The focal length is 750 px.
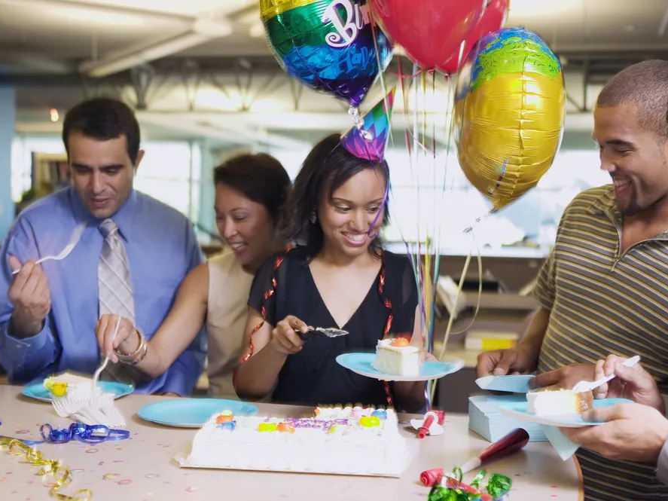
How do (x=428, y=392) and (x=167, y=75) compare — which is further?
(x=167, y=75)

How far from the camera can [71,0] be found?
692 centimetres

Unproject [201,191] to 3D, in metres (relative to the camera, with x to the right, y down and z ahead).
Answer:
(-2.47, -1.09, 13.96)

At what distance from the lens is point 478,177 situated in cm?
171

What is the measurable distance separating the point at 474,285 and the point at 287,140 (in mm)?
9454

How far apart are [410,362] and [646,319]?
0.59 m

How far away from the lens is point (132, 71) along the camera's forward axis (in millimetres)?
11427

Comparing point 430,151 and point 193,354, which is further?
point 193,354

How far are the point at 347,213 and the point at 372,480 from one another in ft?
2.49

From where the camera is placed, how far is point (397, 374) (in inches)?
64.6

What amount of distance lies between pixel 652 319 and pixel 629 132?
0.44 metres

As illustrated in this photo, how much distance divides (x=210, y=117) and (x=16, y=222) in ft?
33.6

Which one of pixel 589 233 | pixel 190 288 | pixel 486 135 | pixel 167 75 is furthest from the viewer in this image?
pixel 167 75

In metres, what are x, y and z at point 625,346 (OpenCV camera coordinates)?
(0.71, 0.23, 1.80)

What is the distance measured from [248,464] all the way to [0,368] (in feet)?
4.54

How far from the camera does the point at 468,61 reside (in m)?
1.71

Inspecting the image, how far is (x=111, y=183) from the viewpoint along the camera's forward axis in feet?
7.77

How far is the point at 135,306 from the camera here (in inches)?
92.8

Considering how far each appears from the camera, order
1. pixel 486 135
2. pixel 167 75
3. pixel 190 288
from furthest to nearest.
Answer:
pixel 167 75 → pixel 190 288 → pixel 486 135

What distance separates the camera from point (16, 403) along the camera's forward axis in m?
1.91

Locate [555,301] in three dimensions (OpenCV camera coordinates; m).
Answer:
(0.60, 0.14, 2.01)

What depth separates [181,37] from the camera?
325 inches

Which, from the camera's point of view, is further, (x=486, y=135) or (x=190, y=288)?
(x=190, y=288)
